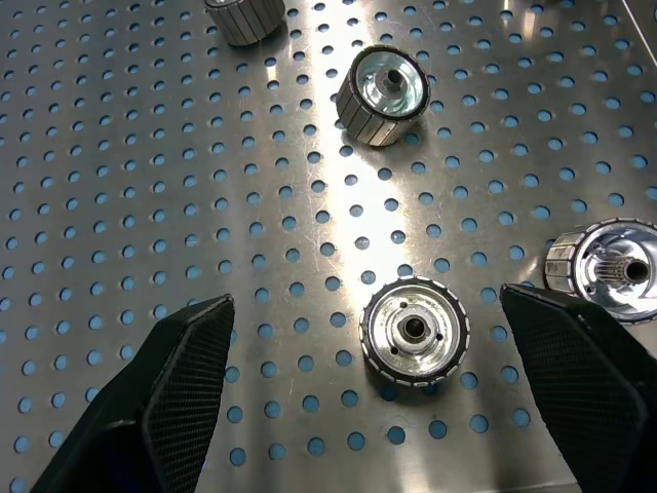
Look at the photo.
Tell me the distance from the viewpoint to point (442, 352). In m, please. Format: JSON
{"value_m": 0.142}
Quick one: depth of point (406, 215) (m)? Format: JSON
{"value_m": 0.171}
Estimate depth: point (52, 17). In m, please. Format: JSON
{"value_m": 0.233}
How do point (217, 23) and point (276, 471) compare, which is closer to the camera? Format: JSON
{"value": "point (276, 471)"}
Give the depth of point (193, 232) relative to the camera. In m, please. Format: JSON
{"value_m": 0.182}
